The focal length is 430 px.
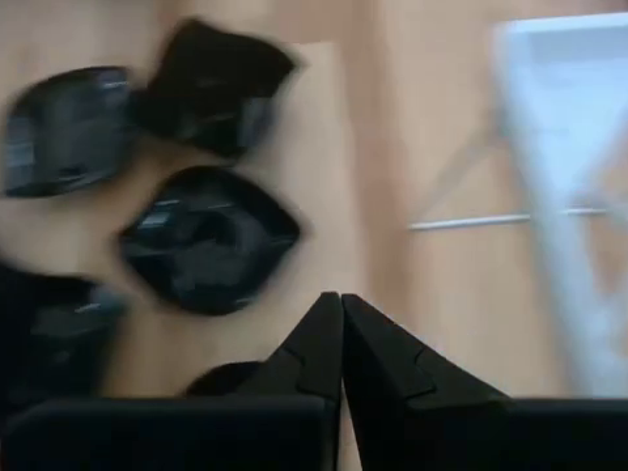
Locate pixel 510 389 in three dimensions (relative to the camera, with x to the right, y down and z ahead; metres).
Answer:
(0.110, 0.086, 0.241)

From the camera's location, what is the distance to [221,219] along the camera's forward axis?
24.3 centimetres

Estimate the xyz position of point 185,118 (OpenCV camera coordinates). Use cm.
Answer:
(-8.0, -7.3, 26.2)

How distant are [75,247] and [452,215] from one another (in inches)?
9.35

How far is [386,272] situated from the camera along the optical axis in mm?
260

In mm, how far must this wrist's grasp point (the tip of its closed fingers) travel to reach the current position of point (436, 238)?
172

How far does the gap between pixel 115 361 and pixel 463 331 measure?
0.203 metres

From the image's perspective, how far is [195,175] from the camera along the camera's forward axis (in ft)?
0.811

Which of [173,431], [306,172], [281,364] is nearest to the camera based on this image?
[173,431]

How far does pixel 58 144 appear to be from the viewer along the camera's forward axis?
0.258 m

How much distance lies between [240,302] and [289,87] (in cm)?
15.6

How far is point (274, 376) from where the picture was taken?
64 mm

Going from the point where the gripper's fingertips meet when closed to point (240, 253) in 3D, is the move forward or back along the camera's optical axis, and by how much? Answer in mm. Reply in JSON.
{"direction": "forward", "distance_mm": 133}

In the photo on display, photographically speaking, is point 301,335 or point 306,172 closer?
point 301,335

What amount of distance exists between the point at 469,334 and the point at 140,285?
197 mm

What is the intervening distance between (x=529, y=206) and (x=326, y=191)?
129 mm

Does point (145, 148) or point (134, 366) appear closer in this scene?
point (134, 366)

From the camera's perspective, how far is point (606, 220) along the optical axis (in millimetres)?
271

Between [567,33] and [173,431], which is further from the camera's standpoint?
[567,33]

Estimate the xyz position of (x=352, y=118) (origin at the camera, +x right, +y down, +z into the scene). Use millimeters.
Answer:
(26, -79, 291)

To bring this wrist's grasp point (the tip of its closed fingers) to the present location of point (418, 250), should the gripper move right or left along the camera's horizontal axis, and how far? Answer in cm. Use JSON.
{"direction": "right", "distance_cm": 5.7}

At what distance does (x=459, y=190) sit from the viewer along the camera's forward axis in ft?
0.906

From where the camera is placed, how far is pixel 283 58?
268 millimetres

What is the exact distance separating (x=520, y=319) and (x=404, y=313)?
0.067m

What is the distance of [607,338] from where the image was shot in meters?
0.249

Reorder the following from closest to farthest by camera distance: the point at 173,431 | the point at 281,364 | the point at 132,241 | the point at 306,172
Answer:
the point at 173,431
the point at 281,364
the point at 132,241
the point at 306,172

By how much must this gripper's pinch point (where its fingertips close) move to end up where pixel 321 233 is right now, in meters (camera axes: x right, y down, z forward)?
(-0.003, -0.020, 0.157)
